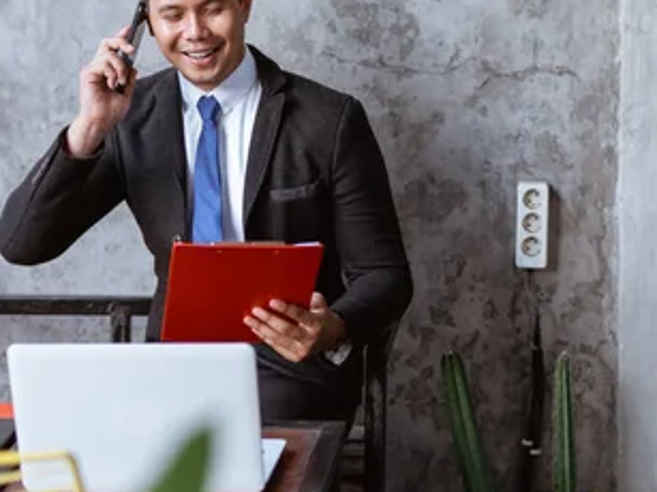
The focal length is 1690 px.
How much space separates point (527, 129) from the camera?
3606mm

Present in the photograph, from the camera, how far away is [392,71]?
3591 mm

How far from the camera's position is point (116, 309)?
357 centimetres

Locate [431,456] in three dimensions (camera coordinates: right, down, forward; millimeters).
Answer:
(230, 471, 3776)

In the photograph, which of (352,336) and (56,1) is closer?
(352,336)

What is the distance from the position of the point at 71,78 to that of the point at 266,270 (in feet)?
4.08

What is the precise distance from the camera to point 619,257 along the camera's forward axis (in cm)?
361

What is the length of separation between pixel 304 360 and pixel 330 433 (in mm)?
512

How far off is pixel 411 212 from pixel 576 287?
0.40m

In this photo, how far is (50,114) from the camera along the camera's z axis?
3.65 meters

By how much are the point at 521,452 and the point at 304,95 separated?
1.00 meters

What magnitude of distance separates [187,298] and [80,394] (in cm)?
41

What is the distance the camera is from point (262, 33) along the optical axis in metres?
3.57

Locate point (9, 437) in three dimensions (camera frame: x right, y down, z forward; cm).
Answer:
(-49, 29, 263)

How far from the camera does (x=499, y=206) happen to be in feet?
12.0

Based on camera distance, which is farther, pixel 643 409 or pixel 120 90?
pixel 643 409

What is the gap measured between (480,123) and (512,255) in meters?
0.30

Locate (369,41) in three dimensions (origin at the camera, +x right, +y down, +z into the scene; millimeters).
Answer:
(86, -434, 3573)

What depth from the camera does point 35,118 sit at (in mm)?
3655

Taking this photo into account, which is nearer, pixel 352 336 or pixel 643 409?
pixel 352 336

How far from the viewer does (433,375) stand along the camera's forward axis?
3.73 metres
